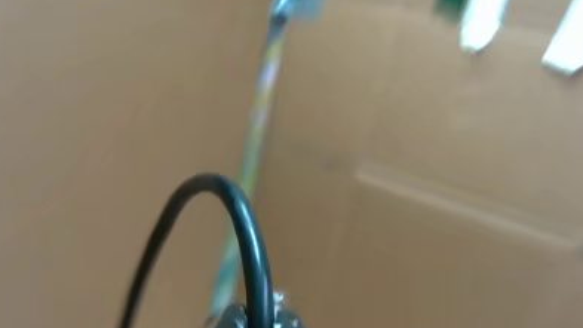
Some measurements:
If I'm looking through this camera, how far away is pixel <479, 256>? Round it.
84 cm.

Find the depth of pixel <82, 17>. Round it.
53 cm.

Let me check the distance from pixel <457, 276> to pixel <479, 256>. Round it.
6 cm.

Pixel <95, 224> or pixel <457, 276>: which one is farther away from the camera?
Pixel <457, 276>.

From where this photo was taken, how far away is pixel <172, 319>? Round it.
93 cm.

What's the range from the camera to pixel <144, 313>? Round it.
84 cm.

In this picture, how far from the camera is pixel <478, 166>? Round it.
81 cm.

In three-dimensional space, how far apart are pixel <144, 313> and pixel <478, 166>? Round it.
62 cm.

